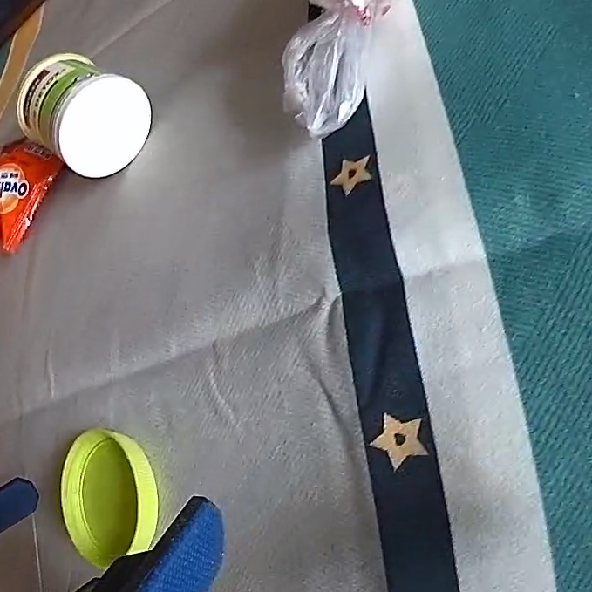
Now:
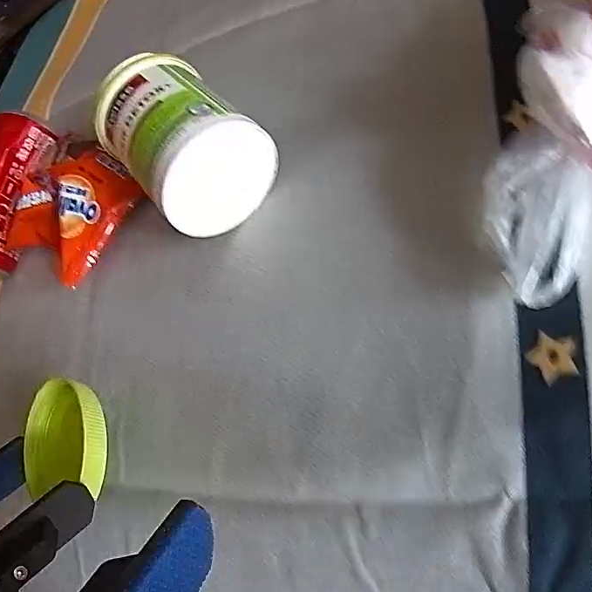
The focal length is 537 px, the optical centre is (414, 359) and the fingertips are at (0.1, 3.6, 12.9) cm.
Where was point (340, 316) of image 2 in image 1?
[196, 202]
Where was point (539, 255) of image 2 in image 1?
[324, 98]
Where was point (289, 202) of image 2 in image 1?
[163, 136]
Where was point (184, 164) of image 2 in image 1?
[71, 114]
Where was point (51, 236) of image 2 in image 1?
out of view
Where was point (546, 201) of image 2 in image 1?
[327, 57]
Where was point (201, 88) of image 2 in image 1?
[89, 67]
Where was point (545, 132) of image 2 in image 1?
[324, 11]
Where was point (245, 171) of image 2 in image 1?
[127, 118]
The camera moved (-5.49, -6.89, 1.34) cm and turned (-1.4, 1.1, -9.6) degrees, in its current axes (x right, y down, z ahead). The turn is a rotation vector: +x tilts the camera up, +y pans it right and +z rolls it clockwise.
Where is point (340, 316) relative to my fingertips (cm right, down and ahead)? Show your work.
Same point in image 1: (196, 202)
Lens distortion: too large to triangulate
Estimated depth ≈ 18.3 cm
Right of the camera = (x - centre x) · depth / focal length = (340 - 414) · 18.3 / 537 = -2.5 cm
Down from the camera = (y - centre y) · depth / focal length = (316 - 359) · 18.3 / 537 = -1.5 cm
Offset = (right, down, depth) - fingertips = (-2.5, -1.5, 18.3) - (0.1, 3.6, 12.9) = (-2.6, -5.1, 5.4) cm
Would closing now pinch that exact spot? no
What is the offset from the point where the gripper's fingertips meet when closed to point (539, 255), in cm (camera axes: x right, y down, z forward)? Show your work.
Same point in image 1: (324, 98)
Lens distortion: too large to triangulate
Estimated depth ≈ 15.3 cm
Right of the camera = (x - centre x) · depth / focal length = (539 - 414) · 15.3 / 537 = 3.6 cm
Down from the camera = (y - centre y) · depth / focal length = (255 - 359) · 15.3 / 537 = -3.0 cm
Offset = (right, down, depth) - fingertips = (3.6, -3.0, 15.3) - (0.1, 3.6, 12.9) = (3.5, -6.6, 2.4) cm
Would closing now pinch that exact spot? no
